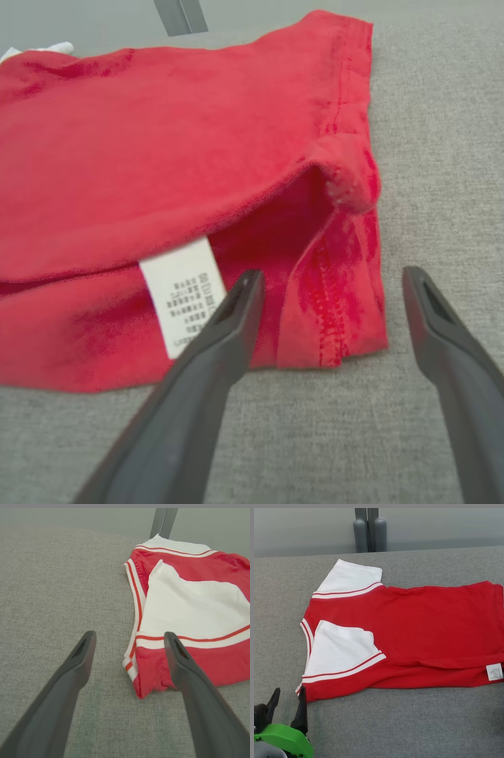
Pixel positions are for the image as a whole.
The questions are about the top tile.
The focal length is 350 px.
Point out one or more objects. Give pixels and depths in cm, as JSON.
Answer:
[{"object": "garment", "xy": [117, 175], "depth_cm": 18.6}]

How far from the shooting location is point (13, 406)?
0.436 feet

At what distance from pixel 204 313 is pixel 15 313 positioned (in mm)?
73

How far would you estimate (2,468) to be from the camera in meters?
0.12

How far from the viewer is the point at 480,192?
0.419ft

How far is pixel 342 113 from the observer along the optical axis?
0.17 m

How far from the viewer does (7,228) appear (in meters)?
0.18

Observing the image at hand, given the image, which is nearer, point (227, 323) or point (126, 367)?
point (227, 323)

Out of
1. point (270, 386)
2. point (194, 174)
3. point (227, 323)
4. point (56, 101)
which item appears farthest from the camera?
point (56, 101)

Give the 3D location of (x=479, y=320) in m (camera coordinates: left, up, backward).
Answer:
(-0.074, -0.023, -0.101)

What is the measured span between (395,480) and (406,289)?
52 mm

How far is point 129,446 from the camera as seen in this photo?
0.06 m

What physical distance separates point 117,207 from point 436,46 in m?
0.22

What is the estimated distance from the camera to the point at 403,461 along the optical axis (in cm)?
8.9

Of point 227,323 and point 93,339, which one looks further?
point 93,339

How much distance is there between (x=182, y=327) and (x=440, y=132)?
14.5 cm

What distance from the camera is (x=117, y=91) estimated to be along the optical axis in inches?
9.58

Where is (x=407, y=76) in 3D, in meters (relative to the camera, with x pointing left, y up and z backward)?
(-0.092, 0.105, -0.191)
